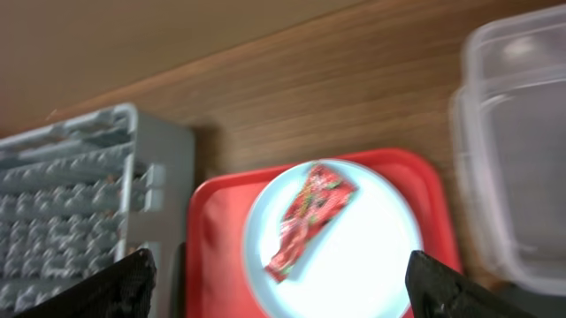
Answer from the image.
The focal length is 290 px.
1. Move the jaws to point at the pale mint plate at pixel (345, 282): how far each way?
0.067 m to the right, 0.169 m down.
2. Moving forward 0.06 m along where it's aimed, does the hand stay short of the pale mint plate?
Yes.
